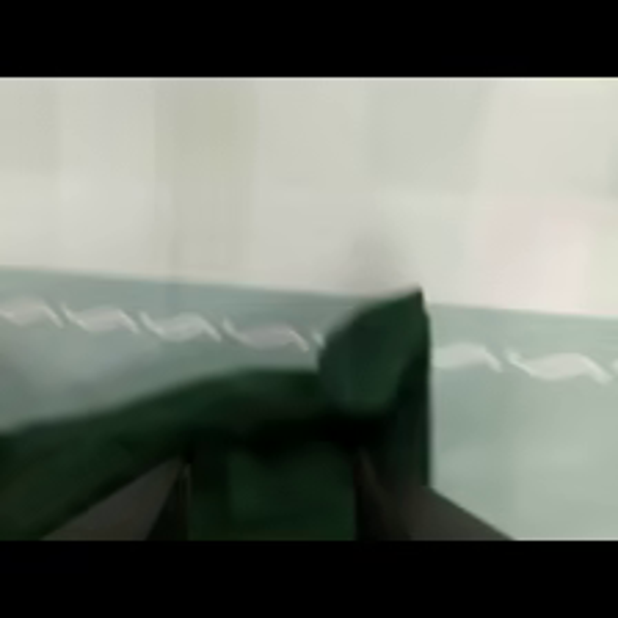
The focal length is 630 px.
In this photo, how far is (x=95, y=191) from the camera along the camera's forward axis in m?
0.252

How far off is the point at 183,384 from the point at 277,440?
0.147ft

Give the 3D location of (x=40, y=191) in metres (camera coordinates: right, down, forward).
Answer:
(-0.093, -0.062, 0.258)

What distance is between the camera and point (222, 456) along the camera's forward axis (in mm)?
253

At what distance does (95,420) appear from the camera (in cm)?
26.6

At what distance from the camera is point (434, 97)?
0.213 m

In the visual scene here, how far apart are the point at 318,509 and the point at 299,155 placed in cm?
13.5

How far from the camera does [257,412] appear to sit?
0.806 feet

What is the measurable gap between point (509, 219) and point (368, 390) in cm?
7.7

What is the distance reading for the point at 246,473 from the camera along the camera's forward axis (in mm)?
252

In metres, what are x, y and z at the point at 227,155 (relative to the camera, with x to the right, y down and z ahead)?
(-0.015, -0.070, 0.236)

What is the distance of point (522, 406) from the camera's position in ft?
0.759

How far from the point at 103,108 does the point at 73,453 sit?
0.140 meters

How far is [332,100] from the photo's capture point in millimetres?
222

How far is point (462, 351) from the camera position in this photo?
0.231 meters

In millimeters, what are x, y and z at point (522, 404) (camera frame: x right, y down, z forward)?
(93, 22, 231)

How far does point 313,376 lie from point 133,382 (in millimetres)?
78

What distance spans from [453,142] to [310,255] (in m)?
0.063
